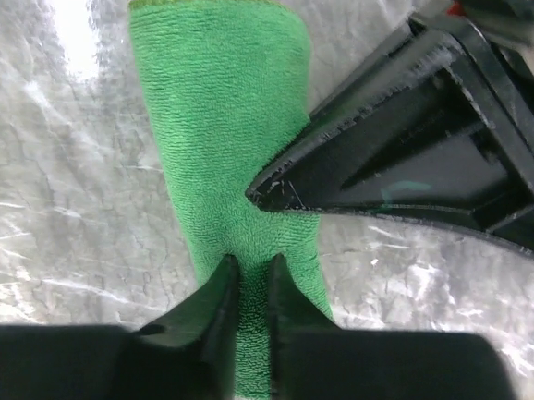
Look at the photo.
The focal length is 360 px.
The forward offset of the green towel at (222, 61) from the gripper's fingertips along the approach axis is 4.0 centimeters.
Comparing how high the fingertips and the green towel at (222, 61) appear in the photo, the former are lower.
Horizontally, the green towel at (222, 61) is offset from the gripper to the left.
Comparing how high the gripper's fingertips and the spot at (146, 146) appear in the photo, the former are lower.
